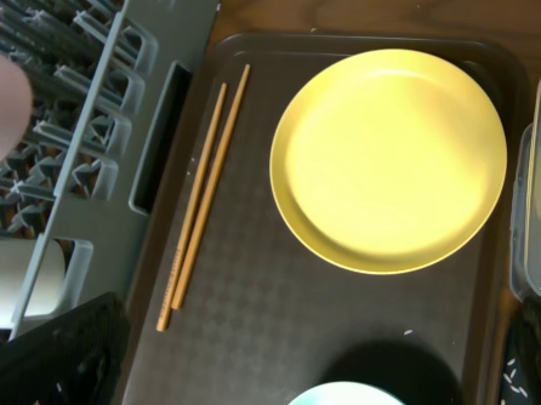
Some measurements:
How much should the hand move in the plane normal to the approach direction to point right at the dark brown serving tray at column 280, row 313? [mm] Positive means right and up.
(-31, -159)
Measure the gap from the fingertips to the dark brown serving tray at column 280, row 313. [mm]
241
